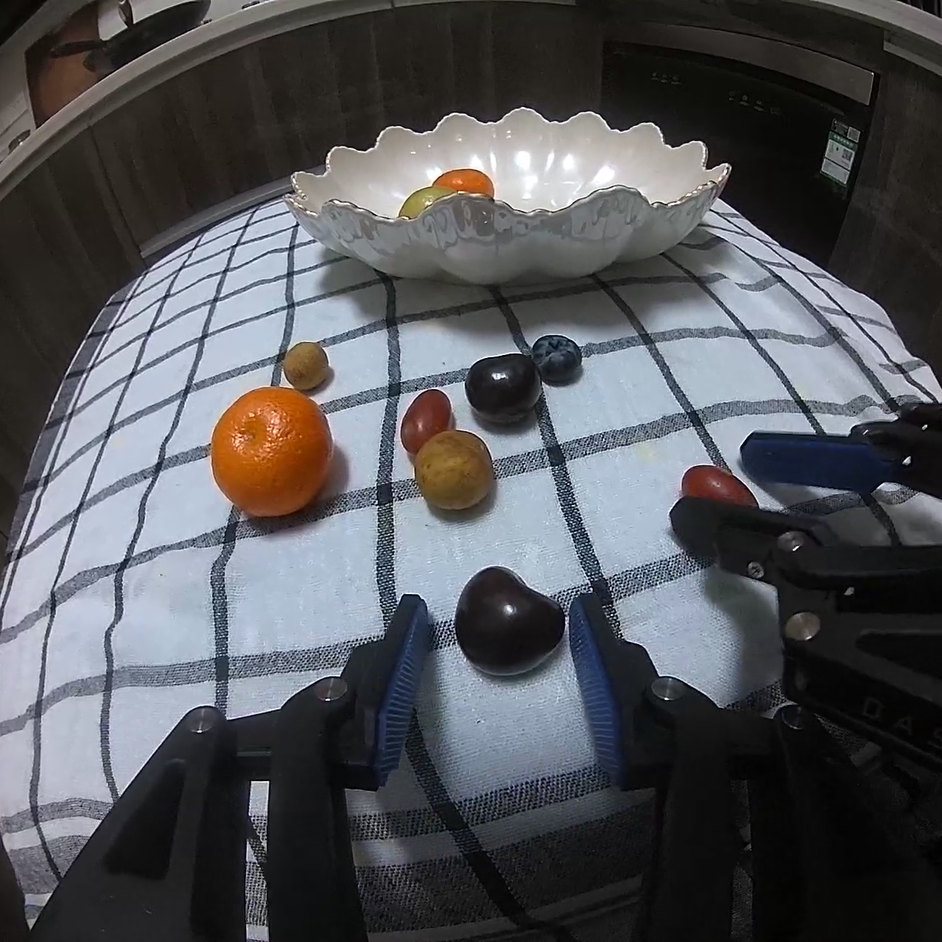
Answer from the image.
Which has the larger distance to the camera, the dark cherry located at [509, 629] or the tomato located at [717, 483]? tomato
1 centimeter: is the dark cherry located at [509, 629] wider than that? yep
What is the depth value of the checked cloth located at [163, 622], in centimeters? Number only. 12.7
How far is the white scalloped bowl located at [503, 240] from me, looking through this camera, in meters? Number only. 0.168
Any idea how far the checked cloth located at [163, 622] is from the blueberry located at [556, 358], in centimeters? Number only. 18.7
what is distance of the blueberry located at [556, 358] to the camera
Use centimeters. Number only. 17.4
